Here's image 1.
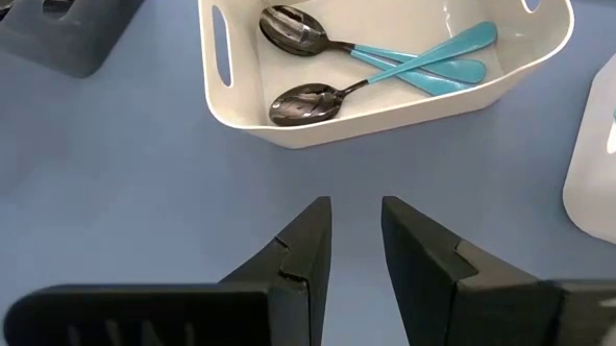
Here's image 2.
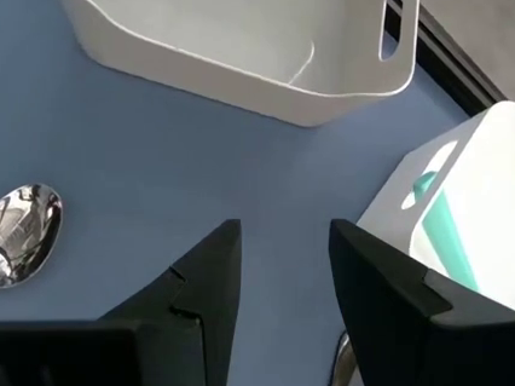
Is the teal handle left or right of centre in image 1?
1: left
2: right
2
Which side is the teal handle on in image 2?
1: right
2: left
1
